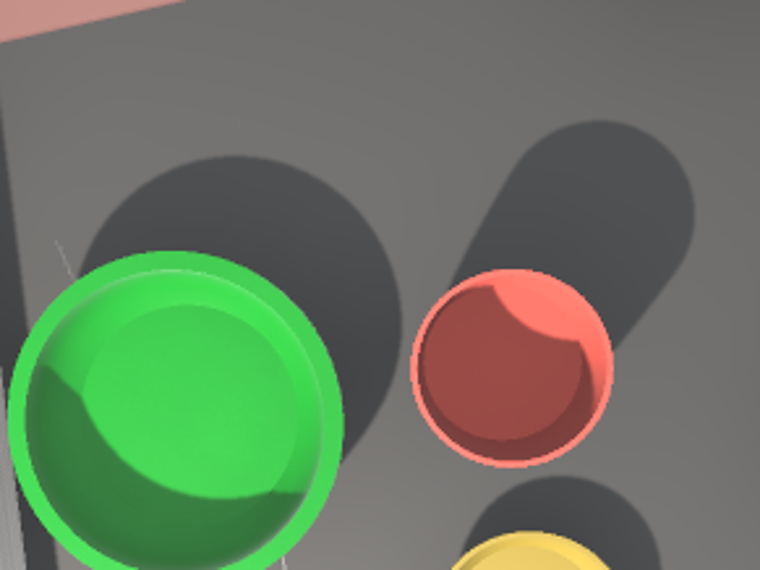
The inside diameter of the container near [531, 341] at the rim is 1.7 in.
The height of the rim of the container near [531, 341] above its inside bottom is 1.0 in.
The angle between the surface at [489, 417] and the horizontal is 0 degrees.
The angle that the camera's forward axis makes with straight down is 3 degrees.
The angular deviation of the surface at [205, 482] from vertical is 90 degrees.
